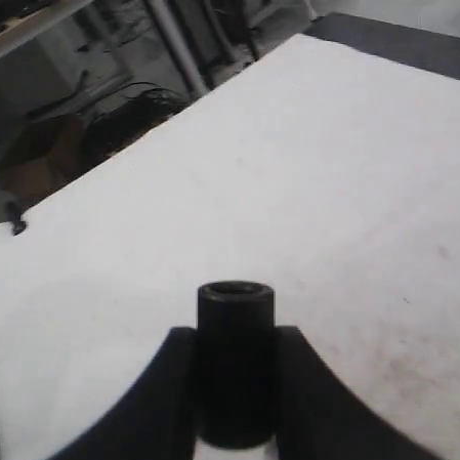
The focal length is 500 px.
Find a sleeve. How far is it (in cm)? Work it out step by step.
Location: (235, 308)
Edge pixels: (235, 281), (235, 449)
Apparent span = 449 - 281 = 168 px
Real span ≈ 3.5 cm
Distance = focal length * real span / apparent span = 500 * 3.5 / 168 = 10.4 cm
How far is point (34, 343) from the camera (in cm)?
52.3
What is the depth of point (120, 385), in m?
0.441
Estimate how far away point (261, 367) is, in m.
0.107
